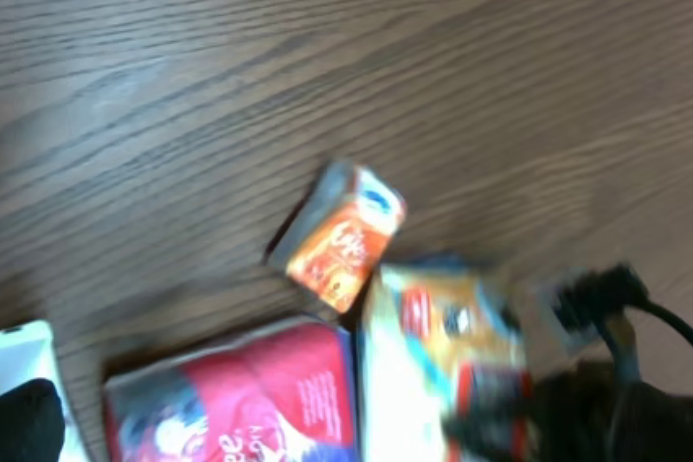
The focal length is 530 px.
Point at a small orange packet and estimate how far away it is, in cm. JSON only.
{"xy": [329, 251], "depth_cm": 29.2}
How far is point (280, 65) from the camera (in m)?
0.291
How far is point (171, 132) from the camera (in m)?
0.268
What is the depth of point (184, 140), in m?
0.272
